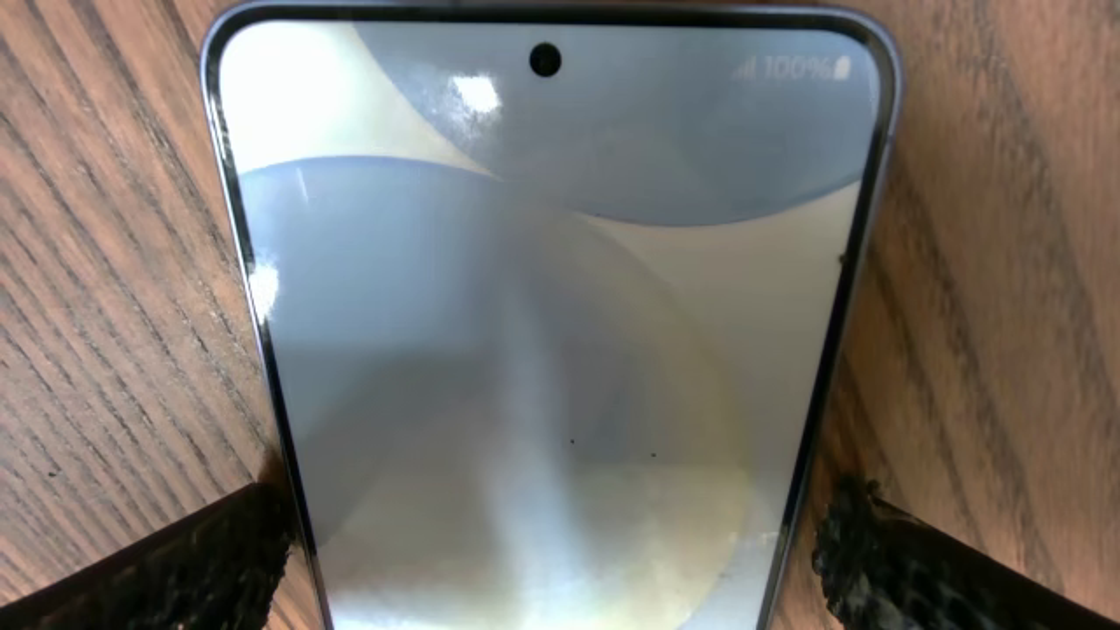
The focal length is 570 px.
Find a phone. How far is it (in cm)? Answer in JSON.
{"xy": [550, 189], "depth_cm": 7.3}
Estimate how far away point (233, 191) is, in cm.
7.4
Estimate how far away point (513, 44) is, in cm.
6.6
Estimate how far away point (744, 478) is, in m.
0.092
